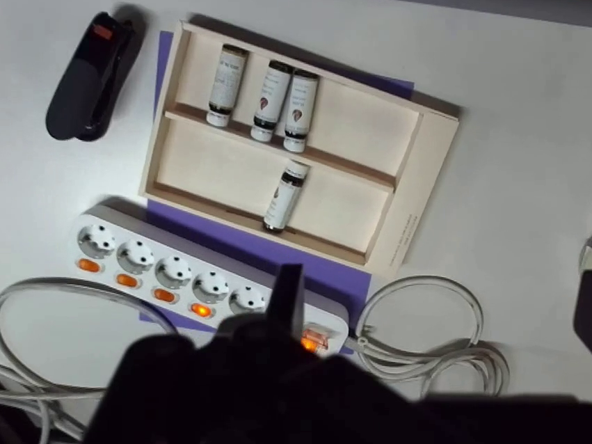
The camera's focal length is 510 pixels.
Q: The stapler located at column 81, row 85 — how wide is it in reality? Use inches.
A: 2.2in
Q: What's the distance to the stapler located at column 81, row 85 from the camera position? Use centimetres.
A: 48.8cm
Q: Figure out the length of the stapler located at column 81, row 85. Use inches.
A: 5.0in
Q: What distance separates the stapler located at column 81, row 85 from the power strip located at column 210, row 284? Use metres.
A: 0.243m
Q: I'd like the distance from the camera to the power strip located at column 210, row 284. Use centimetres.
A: 58.4cm
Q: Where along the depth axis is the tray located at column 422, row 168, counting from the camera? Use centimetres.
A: 52.0cm
